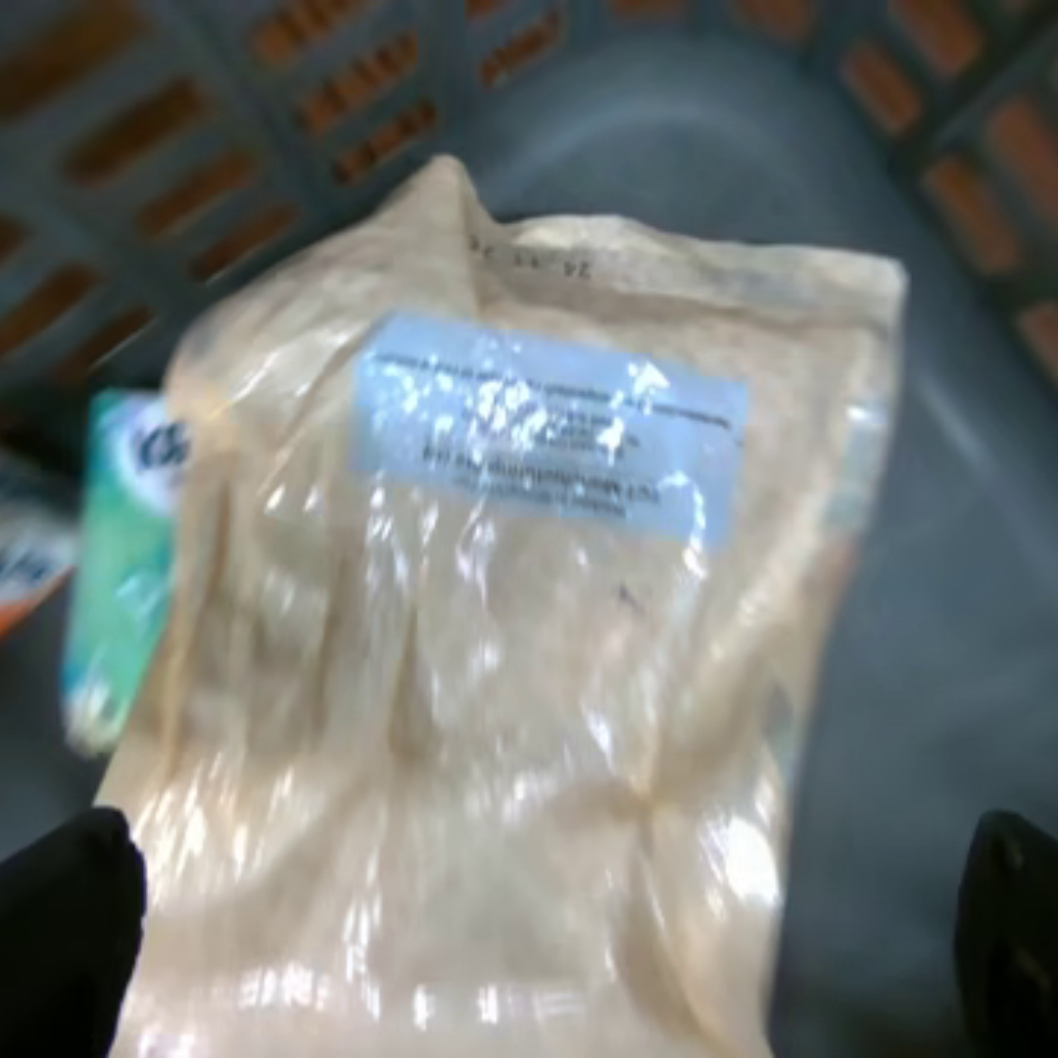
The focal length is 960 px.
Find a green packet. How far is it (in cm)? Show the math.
Position in the image: (136, 439)
Edge pixels: (105, 749), (143, 393)
Size in pixels = sqrt((143 - 105)^2 + (749 - 393)^2) = 358 px
Actual size ≈ 7.3 cm
Depth = focal length * actual size / size in pixels = 960 * 7.3 / 358 = 19.6 cm
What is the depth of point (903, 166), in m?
0.194
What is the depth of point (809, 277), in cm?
20.0
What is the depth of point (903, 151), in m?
0.192
